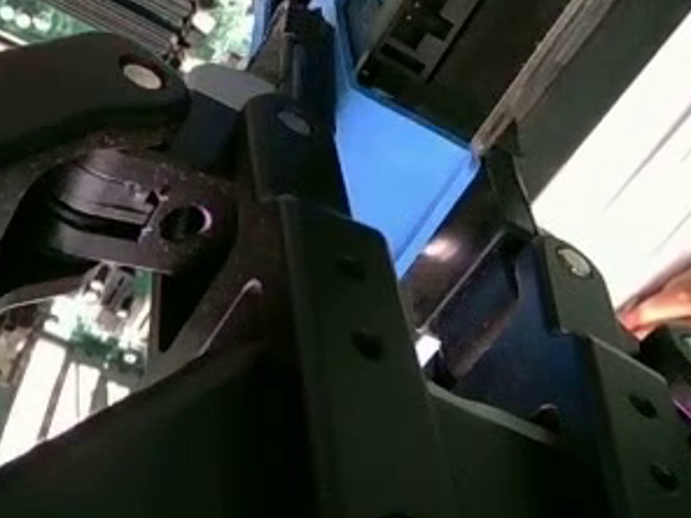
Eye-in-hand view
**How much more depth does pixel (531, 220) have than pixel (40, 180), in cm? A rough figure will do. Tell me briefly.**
By about 3 cm.

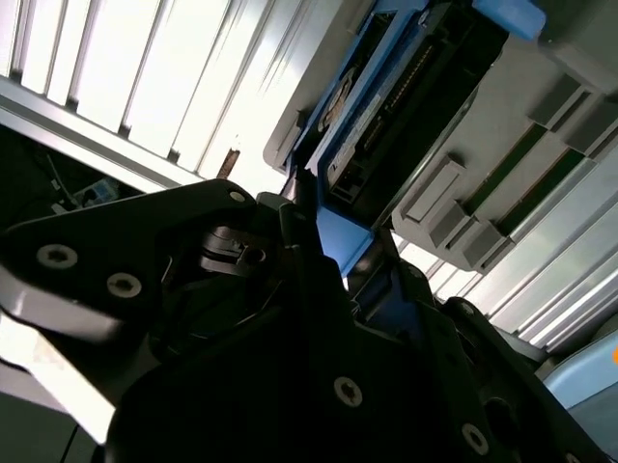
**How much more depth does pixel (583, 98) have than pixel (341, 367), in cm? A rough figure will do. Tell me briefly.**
By about 17 cm.

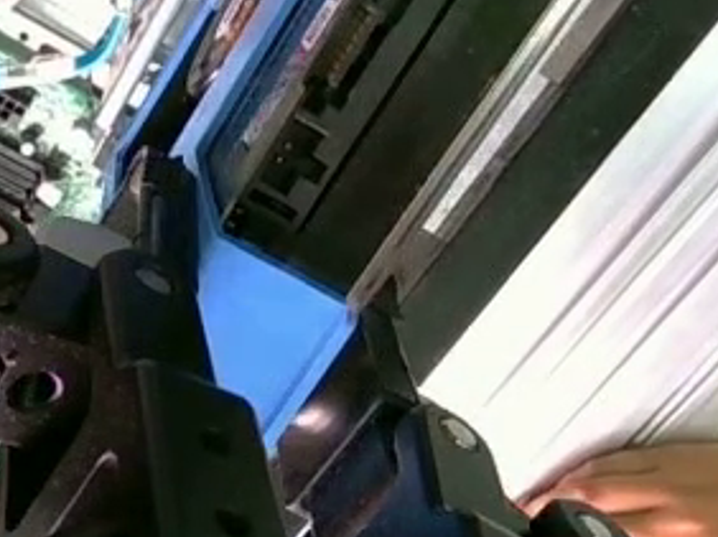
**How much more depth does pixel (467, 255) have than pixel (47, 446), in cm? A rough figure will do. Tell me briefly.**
By about 15 cm.

